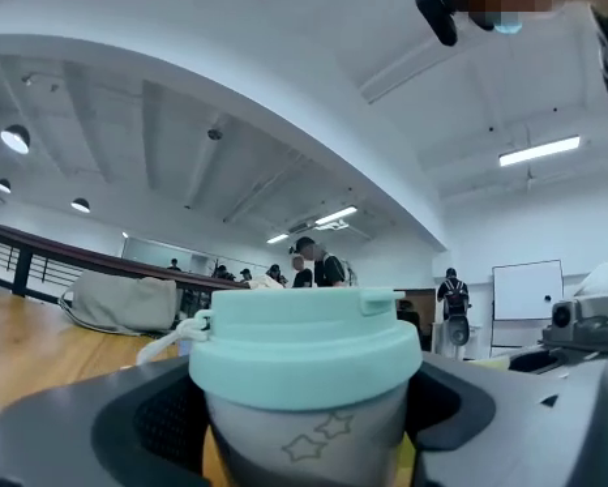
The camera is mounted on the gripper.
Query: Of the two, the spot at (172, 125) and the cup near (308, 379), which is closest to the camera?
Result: the cup near (308, 379)
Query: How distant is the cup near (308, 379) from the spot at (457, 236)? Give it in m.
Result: ~4.25 metres
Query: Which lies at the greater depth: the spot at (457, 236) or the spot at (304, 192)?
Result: the spot at (304, 192)
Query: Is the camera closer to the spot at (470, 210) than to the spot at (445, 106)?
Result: no
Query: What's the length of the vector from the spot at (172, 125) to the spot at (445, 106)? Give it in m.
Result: ~4.09 metres
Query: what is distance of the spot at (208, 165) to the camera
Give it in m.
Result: ~3.66 metres
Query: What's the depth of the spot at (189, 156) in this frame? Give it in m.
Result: ~3.48 metres
